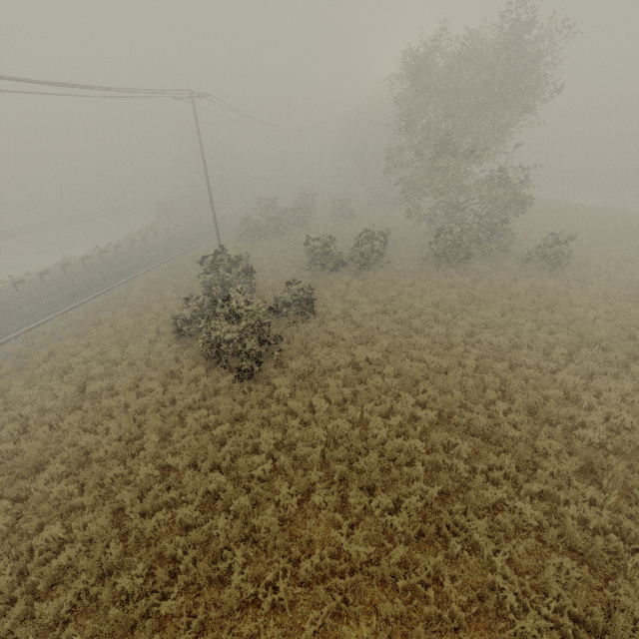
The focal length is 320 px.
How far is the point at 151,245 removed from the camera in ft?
112

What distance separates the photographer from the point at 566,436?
920 centimetres

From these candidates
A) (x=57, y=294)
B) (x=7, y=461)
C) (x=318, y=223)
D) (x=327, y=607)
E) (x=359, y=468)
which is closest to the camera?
(x=327, y=607)

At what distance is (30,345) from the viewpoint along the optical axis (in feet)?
52.7

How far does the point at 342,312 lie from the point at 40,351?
14683 millimetres

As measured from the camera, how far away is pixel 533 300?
54.0 feet

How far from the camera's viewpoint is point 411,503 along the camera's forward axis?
7.82 meters

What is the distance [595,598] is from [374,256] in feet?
58.7

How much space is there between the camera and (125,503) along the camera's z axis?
8.11 m

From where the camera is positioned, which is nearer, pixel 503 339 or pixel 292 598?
pixel 292 598

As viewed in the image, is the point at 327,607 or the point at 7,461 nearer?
the point at 327,607

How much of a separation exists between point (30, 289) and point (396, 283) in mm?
26886

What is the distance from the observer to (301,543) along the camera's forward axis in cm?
721

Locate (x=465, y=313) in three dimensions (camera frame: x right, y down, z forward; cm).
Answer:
(716, -32, 1563)

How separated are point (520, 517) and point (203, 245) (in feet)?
110

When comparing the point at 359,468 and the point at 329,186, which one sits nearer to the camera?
the point at 359,468

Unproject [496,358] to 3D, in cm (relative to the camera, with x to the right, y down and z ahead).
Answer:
(701, 156, 1263)

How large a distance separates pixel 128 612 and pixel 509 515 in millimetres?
7958

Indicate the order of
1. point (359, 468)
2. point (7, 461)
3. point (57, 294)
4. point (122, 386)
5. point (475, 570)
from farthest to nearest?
1. point (57, 294)
2. point (122, 386)
3. point (7, 461)
4. point (359, 468)
5. point (475, 570)

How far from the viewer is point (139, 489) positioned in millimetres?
8359
